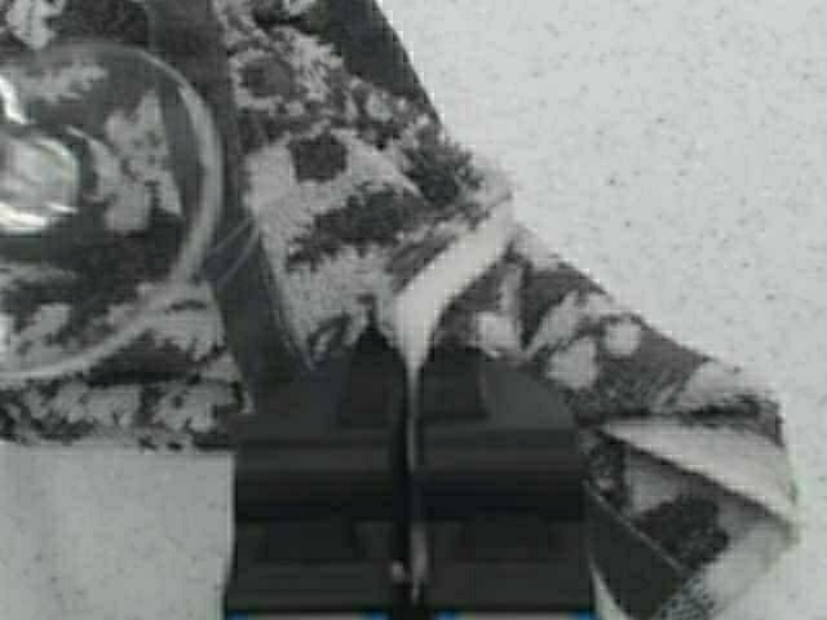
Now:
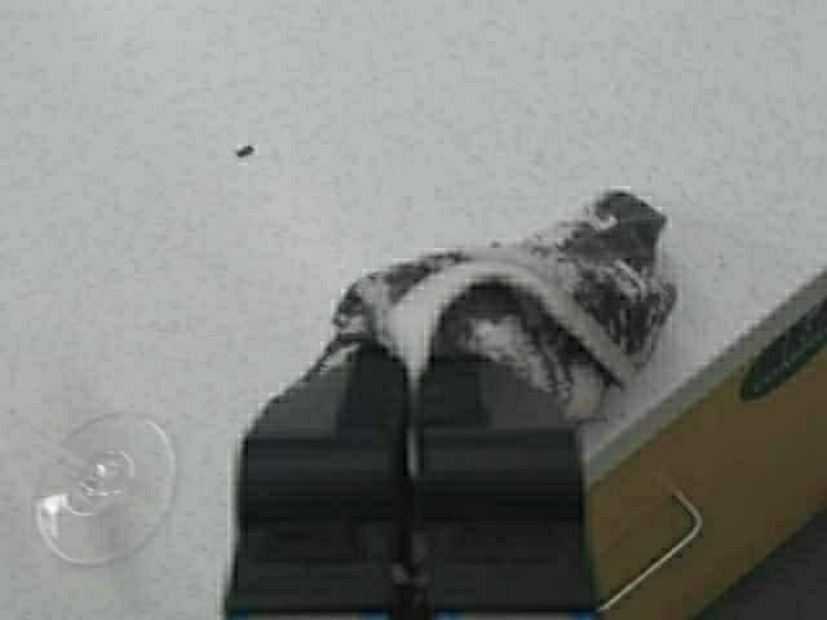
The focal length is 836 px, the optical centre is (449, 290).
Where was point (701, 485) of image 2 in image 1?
out of view
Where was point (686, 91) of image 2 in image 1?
out of view
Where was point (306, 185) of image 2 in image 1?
out of view
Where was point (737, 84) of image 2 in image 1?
out of view
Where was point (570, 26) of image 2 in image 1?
out of view
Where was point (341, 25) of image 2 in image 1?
out of view
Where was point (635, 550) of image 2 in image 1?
out of view
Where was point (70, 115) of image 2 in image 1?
out of view
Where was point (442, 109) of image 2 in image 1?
out of view
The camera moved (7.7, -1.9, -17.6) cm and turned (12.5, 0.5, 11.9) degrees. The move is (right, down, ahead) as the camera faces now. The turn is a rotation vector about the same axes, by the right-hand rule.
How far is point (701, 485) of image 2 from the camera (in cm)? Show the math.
Match in image 1: out of view, so can't triangulate
Depth ≈ 49.2 cm
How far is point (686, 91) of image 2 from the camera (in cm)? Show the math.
Match in image 1: out of view, so can't triangulate
Depth ≈ 40.0 cm
